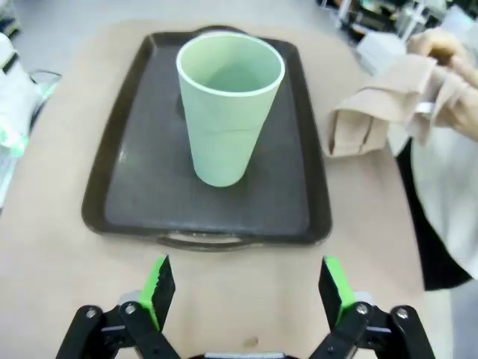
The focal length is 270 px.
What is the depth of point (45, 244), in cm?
26.4
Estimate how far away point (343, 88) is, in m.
0.450
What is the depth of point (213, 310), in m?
0.256
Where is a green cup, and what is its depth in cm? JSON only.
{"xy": [230, 105], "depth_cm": 19.1}
